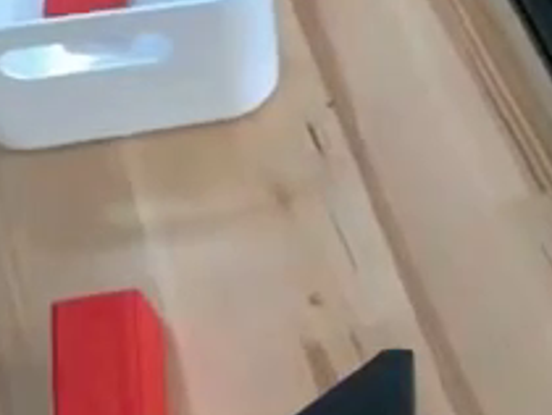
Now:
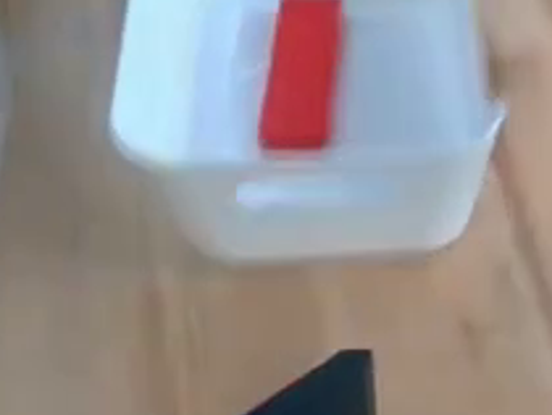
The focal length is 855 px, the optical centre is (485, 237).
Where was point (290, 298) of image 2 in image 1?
[94, 179]
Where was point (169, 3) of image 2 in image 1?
out of view
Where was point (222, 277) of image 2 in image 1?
[20, 165]
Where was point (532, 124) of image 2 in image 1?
out of view
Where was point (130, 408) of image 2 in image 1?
out of view
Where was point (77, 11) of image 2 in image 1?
out of view
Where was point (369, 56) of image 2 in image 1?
out of view
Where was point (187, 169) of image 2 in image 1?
out of view
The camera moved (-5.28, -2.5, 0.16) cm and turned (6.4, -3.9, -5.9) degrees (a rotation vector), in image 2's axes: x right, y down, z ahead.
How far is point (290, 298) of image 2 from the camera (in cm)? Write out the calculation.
In image 1: (94, 179)
Lens distortion: small
With the camera's turn undone = (94, 179) rotated by (-6.4, 3.9, 5.9) degrees = (166, 239)
Parallax in x = 166 - 290 = -124 px
Pixels from centre = 166 - 485 = -319 px
Depth = (focal length * move right - pixels from centre * move ahead) / parallax = (855 * (-5.28) - (-319) * 0.16) / (-124) = (-4514.4 - (-51.04)) / (-124) = -4463.36 / (-124) = 36.0 cm
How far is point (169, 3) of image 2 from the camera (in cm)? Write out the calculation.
In image 1: out of view, so can't triangulate
Depth: about 37.0 cm
